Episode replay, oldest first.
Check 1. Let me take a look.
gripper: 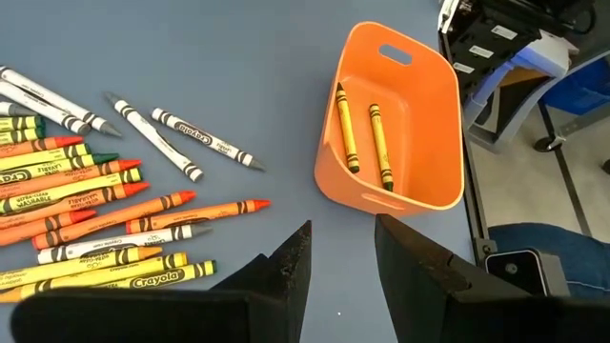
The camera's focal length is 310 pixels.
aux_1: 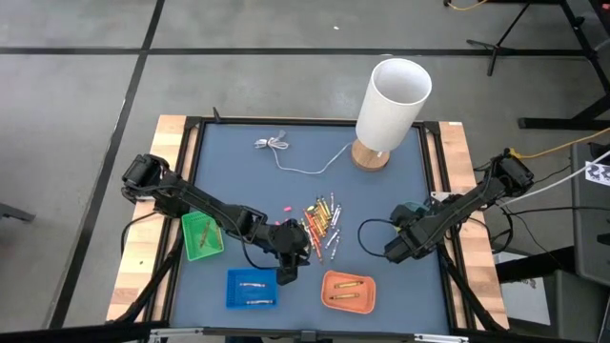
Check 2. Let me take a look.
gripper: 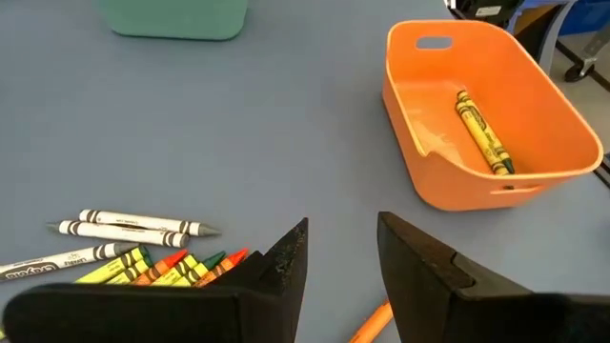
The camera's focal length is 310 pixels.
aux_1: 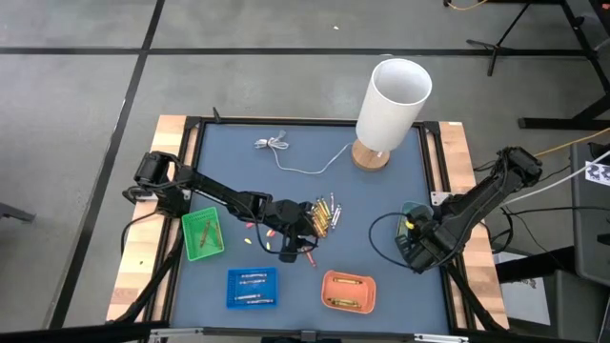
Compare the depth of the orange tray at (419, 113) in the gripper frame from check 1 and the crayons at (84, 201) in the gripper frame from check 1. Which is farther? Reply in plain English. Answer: The orange tray is further away.
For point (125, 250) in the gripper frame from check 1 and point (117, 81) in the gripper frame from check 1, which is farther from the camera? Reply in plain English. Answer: Point (117, 81) in the gripper frame from check 1 is the farther one.
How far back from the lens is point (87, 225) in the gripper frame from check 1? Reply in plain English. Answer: Roughly 17.8 centimeters from the viewpoint.
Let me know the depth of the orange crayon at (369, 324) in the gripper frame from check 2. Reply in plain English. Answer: It's roughly 17.0 centimeters from the lens.
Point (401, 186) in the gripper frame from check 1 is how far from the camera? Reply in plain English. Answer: Around 27.1 centimeters.
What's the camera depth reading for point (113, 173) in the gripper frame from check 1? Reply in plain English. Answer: About 19.6 centimeters.
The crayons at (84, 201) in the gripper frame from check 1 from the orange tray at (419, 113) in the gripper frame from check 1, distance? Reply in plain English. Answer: Roughly 27.5 centimeters in a straight line.
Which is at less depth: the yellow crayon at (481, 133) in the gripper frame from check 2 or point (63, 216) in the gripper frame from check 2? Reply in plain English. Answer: I'd say point (63, 216) in the gripper frame from check 2.
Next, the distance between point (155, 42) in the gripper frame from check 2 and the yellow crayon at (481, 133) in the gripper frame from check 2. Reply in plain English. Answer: Approximately 32.0 centimeters.
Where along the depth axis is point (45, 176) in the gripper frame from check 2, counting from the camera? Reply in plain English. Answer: Close to 21.8 centimeters.
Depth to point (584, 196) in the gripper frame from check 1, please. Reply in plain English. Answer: Close to 169.7 centimeters.
